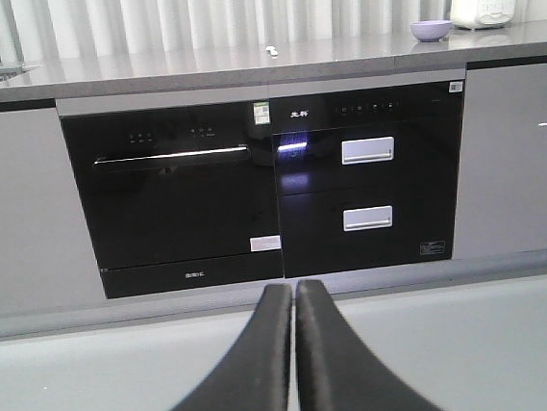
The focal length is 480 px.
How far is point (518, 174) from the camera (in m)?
1.569
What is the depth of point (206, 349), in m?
1.499
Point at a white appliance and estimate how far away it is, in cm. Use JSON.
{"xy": [479, 4], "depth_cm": 174.1}
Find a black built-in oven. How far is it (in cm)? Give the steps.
Location: (176, 182)
Edges: (83, 208), (274, 185)
Span in the image = √((274 - 83)² + (208 - 185)²) = 192 px
Actual span ≈ 57.7 cm
Depth = focal length × actual span / span in the image = 480 × 57.7 / 192 = 144.2 cm
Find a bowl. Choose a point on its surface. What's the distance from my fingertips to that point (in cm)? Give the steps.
Where the fingertips would meet: at (290, 314), depth ≈ 12.0 cm
Bowl: at (428, 31), depth ≈ 154.2 cm
Forward = object depth - fingertip depth = 154.2 - 12.0 = 142.2 cm
Right of the fingertips ≈ 44.7 cm
Down from the fingertips ≈ -55.5 cm
Total distance = √(forward² + right² + down²) = √(142.2² + 44.7² + (-55.5)²) = 159.1 cm
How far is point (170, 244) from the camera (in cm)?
153.0
